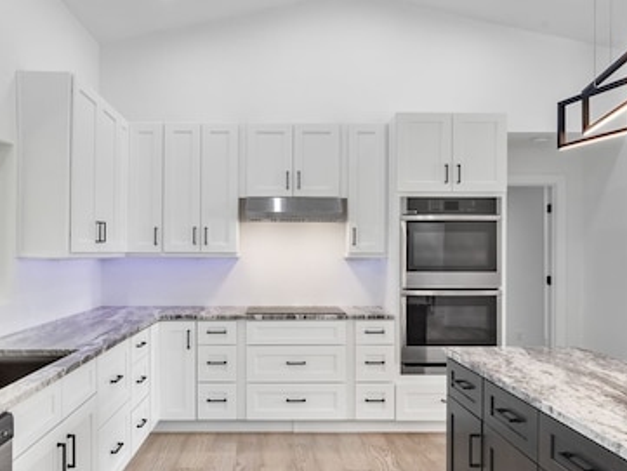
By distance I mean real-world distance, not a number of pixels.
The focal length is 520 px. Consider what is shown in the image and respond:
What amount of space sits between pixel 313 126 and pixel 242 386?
7.04ft

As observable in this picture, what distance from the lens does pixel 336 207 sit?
4.21m

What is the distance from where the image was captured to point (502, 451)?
2.01 meters

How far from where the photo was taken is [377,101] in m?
4.73

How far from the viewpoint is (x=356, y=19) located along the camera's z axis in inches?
187

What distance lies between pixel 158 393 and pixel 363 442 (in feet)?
5.20

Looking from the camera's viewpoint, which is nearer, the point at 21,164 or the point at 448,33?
the point at 21,164

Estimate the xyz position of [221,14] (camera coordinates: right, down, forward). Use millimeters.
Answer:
(-805, -1892, 4543)

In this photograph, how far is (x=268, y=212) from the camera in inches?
163

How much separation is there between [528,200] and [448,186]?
8.10 ft

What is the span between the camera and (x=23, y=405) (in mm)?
1721

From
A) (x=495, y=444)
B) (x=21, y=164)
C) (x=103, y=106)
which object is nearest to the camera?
(x=495, y=444)

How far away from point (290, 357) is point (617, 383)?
2469 millimetres

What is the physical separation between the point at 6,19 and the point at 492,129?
3.41 m

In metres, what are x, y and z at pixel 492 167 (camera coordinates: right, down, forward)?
(1.38, -0.52, 4.22)

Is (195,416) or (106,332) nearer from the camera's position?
(106,332)

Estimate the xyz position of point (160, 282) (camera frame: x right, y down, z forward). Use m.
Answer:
(-1.37, 0.42, 4.56)

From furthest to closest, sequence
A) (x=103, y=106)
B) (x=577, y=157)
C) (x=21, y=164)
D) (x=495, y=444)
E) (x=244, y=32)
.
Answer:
1. (x=577, y=157)
2. (x=244, y=32)
3. (x=103, y=106)
4. (x=21, y=164)
5. (x=495, y=444)

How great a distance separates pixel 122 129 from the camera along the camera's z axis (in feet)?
12.9

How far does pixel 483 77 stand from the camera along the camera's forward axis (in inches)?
189

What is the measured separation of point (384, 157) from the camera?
4354 millimetres

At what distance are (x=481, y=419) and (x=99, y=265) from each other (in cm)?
348

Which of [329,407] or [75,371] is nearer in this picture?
[75,371]
